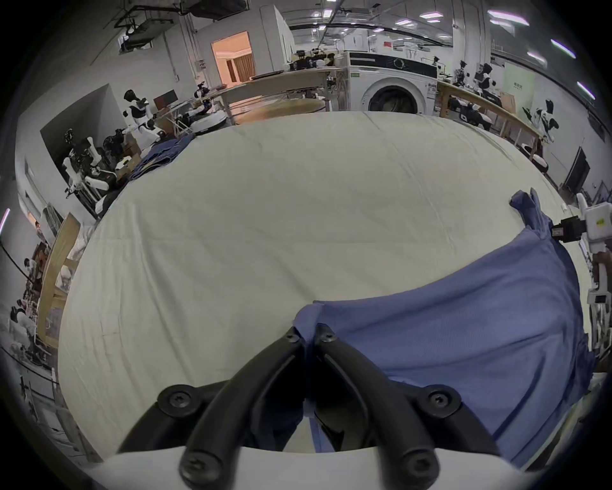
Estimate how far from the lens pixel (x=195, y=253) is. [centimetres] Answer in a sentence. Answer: It's about 23 cm away.
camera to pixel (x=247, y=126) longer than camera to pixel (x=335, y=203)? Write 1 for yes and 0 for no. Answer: 1
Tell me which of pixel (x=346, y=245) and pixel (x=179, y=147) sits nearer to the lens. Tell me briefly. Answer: Pixel (x=346, y=245), I think.
